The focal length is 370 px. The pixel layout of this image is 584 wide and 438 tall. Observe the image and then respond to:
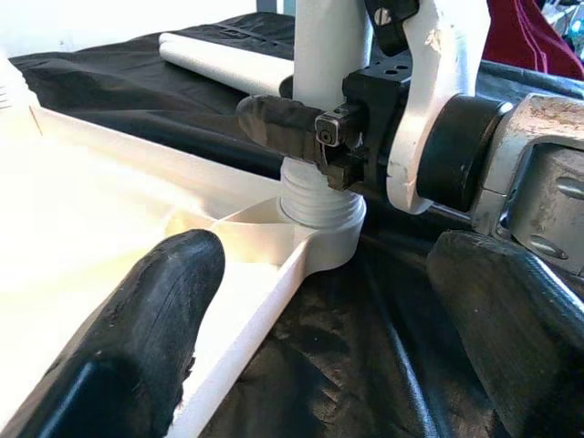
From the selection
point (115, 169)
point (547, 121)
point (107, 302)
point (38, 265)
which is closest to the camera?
point (107, 302)

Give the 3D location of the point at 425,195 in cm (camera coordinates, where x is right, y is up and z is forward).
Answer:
(5.1, 0.9, 14.4)

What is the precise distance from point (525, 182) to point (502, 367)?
0.239 ft

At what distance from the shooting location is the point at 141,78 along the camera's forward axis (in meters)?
0.455

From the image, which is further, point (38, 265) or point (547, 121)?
point (38, 265)

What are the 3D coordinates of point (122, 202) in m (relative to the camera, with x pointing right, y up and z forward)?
(-0.125, 0.012, 0.265)

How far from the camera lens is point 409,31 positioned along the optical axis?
0.418ft

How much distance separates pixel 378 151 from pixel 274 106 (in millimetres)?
60

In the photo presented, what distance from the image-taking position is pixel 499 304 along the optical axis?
7.2cm

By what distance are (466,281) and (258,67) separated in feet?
1.251

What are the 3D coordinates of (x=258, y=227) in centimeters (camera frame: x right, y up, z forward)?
(-2.1, -0.5, 20.5)

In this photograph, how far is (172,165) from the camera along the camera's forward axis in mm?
269

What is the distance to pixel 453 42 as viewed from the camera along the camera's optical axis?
0.411ft

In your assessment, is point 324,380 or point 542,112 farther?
point 324,380

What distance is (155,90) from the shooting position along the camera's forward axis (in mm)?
419

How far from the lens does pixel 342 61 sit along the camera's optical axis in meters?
0.169

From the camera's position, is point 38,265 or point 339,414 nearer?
point 339,414

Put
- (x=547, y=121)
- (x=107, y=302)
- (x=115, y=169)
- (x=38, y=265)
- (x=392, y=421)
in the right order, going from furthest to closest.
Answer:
(x=115, y=169)
(x=38, y=265)
(x=392, y=421)
(x=547, y=121)
(x=107, y=302)

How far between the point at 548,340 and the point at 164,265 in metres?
0.070

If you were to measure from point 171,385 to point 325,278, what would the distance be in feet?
0.508

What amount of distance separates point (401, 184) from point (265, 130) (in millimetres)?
77

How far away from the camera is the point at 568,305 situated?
0.200ft

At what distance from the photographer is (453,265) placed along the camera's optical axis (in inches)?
3.47
